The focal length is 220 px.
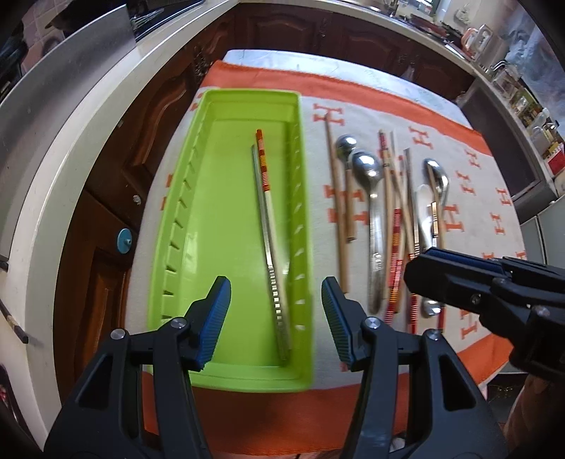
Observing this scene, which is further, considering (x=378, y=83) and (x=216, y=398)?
(x=378, y=83)

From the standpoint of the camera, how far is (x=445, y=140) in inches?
12.30

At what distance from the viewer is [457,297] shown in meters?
0.065

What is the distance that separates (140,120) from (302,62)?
337 millimetres

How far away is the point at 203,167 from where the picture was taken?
229 mm

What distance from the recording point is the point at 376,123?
293mm

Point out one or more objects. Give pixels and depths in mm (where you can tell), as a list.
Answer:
- lime tray (176, 226): 176 mm
- plain wooden chopstick (338, 197): 229 mm
- red-banded chopstick (263, 169): 229 mm
- steel chopstick (269, 261): 194 mm
- orange-and-cream cloth (487, 190)

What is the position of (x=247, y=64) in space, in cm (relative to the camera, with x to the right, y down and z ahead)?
(-6.0, -31.3, 34.5)

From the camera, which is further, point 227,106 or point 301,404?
point 227,106

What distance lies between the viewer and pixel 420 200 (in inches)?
9.09

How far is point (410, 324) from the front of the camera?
0.175 m

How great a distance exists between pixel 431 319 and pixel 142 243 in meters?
0.324

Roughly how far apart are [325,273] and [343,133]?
0.192 m

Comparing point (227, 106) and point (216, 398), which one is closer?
point (216, 398)

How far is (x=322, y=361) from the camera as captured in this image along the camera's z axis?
0.538 ft

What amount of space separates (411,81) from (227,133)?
965mm

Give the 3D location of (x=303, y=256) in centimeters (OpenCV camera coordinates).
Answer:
(2.0, 2.7, 16.9)

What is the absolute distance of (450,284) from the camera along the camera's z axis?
6.9cm
